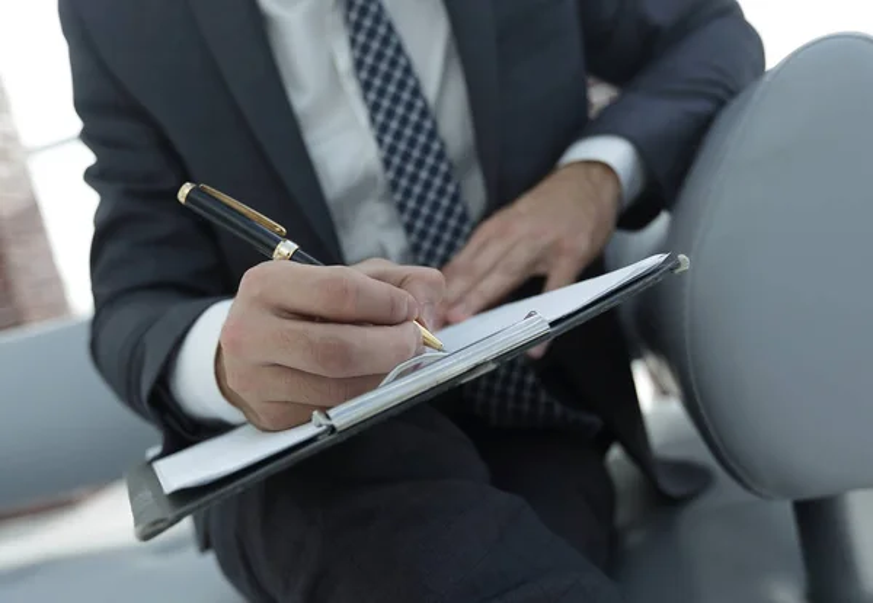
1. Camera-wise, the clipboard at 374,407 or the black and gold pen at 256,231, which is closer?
clipboard
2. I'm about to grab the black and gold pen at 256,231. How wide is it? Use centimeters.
1.2
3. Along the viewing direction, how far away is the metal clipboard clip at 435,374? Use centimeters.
44.5
